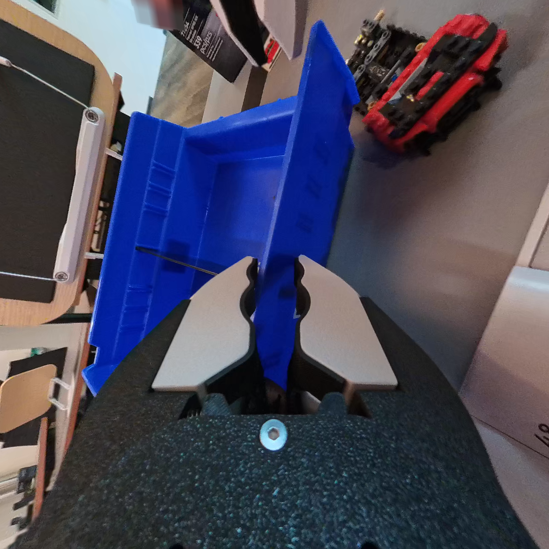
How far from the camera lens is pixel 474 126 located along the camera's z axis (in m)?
0.14

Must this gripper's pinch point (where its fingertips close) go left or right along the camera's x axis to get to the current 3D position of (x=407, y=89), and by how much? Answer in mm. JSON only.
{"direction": "right", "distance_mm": 85}

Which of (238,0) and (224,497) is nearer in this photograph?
(224,497)

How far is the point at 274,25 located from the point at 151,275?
0.26 meters

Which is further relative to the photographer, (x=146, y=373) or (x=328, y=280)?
(x=328, y=280)

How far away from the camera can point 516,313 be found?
105 millimetres

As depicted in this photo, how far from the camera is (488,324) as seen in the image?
0.371ft

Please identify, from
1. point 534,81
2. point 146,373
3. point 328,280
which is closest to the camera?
point 146,373

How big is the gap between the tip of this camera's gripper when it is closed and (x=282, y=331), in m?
0.05

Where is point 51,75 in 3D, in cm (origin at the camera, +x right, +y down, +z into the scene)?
(-23.9, -21.3, 24.7)

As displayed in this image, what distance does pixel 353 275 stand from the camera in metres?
0.18

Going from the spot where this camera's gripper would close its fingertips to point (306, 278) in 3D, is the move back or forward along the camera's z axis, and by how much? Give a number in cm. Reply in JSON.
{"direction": "back", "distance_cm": 3.9}

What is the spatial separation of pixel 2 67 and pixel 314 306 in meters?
0.39

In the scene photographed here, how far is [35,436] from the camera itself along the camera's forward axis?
2.55m

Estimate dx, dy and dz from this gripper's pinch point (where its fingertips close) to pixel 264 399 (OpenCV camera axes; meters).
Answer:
(-0.006, 0.089, 0.004)

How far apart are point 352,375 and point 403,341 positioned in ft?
0.08

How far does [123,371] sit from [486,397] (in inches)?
6.40

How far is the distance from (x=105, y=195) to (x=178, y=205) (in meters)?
1.39

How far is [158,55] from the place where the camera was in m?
3.54

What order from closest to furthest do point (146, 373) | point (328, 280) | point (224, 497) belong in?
point (224, 497)
point (146, 373)
point (328, 280)

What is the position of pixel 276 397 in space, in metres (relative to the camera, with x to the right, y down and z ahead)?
(0.001, 0.083, 0.155)

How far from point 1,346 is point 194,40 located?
517.9cm

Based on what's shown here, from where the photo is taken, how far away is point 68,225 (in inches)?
10.74

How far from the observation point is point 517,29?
0.433 feet

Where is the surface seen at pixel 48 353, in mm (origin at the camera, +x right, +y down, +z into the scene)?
(-2101, 735, 2141)

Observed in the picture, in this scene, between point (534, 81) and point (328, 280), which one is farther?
point (534, 81)

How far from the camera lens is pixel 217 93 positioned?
41.1 centimetres
